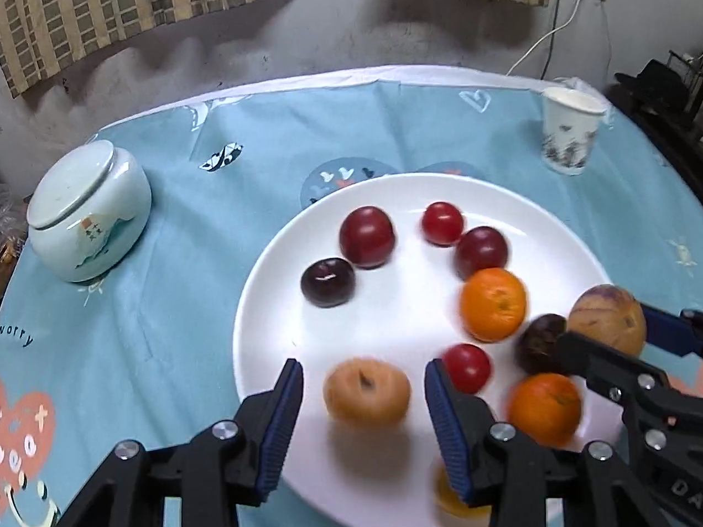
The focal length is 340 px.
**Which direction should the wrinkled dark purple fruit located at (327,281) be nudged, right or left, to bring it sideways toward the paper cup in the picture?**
Right

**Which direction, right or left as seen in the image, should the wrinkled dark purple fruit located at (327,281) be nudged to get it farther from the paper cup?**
Left

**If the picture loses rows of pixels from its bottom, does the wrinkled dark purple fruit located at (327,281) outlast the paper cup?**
No

